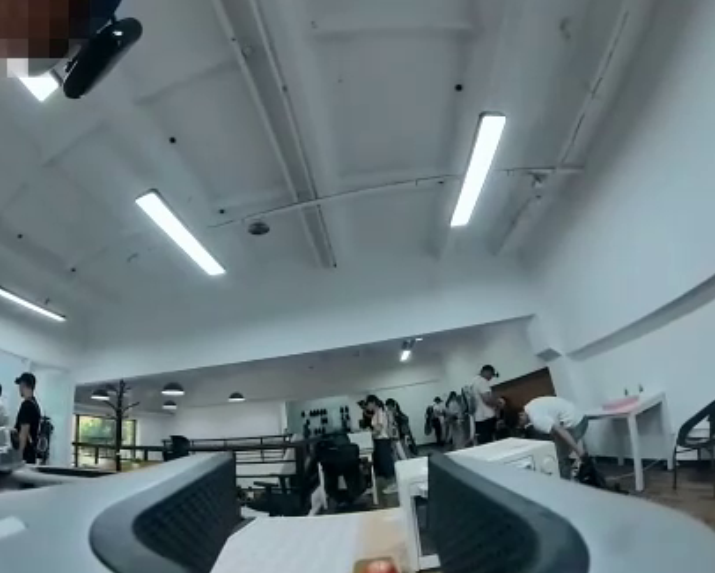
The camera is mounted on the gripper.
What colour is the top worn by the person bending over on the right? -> White
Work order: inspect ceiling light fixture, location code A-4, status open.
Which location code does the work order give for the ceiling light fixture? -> A-4
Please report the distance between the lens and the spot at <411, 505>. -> ~0.51m
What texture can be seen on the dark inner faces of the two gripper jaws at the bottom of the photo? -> They have a fine grid-like, mesh-patterned texture.
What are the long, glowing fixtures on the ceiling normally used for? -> Lighting the room
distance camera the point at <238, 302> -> ~3.91m
